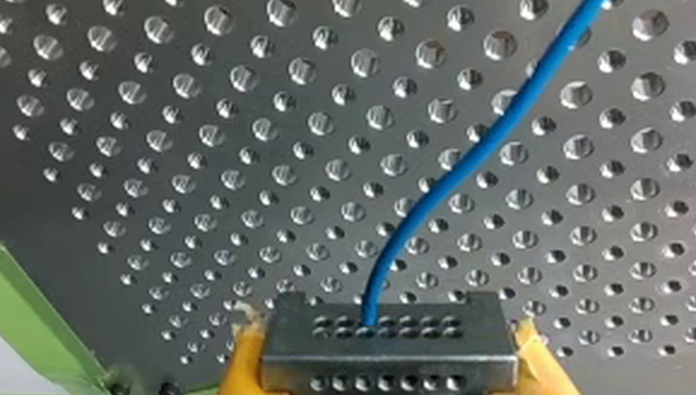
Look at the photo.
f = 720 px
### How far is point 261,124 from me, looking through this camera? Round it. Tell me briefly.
Around 10 inches.

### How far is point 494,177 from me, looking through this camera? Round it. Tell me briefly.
Around 10 inches.

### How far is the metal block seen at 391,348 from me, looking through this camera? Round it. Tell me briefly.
Around 4 inches.

